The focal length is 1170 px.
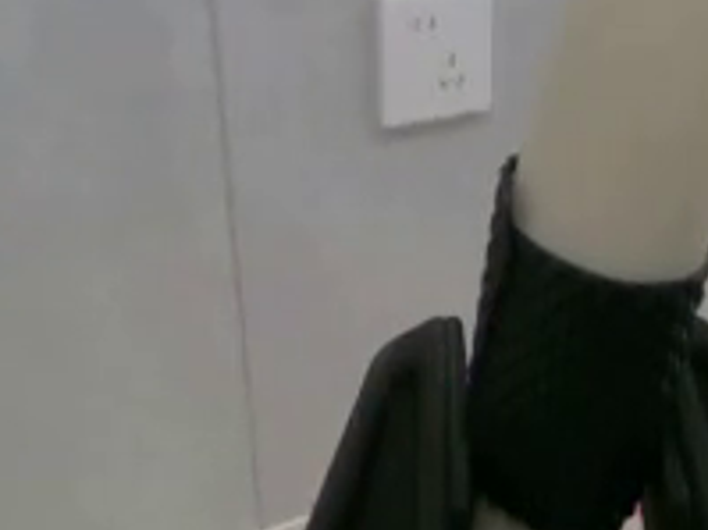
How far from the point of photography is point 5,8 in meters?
0.633

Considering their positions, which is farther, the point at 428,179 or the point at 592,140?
the point at 428,179

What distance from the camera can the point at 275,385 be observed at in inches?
31.42

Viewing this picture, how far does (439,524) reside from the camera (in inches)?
3.70

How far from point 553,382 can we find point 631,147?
0.070ft

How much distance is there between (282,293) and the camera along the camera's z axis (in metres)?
0.777

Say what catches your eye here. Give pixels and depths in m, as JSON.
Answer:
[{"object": "white handle", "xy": [649, 72], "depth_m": 0.094}]

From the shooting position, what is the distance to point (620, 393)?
3.96 inches

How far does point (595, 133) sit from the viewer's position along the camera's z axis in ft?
0.317

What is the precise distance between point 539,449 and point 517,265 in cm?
1.7

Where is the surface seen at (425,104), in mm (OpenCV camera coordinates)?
(49, -105, 801)

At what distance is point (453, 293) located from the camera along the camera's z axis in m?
0.854

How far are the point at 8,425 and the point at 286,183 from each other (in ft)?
0.735

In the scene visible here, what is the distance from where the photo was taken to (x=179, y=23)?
0.688 m

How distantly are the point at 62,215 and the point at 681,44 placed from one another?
0.617 meters

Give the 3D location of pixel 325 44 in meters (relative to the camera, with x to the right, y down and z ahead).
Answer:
(-0.015, -0.133, 0.745)
